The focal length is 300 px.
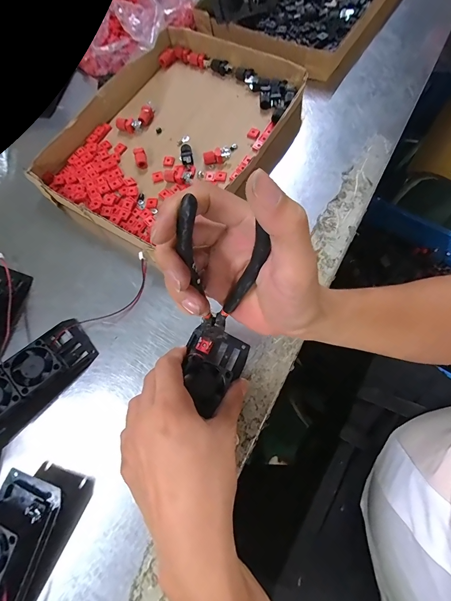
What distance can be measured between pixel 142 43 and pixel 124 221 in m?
0.238

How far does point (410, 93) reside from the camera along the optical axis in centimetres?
41.1

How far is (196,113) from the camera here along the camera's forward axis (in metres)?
0.413

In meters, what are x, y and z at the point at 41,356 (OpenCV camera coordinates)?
(-0.177, 0.054, 0.290)

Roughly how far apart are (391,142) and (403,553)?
1.503ft

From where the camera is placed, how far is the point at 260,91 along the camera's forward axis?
40.4 centimetres

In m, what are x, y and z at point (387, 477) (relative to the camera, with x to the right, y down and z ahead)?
(0.189, 0.206, 0.350)

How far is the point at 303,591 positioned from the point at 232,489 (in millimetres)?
358

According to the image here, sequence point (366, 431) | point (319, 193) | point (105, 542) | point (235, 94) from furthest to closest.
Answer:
point (366, 431) → point (235, 94) → point (319, 193) → point (105, 542)

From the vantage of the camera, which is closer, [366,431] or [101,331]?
[101,331]

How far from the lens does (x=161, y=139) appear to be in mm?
404

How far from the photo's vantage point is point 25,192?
0.396 metres

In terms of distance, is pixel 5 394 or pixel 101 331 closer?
pixel 5 394

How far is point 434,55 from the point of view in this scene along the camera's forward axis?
16.79 inches

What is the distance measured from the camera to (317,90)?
42.2 centimetres

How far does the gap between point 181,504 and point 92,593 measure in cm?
15.6

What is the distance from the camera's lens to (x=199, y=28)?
0.451 m

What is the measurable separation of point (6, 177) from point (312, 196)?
0.402m

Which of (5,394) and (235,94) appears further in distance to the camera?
(235,94)

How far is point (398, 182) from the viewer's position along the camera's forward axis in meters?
1.246

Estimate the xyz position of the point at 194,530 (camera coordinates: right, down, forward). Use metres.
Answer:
(-0.018, 0.133, 0.174)

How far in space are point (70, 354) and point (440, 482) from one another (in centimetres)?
38.3

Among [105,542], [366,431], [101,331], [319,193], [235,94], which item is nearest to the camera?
[105,542]
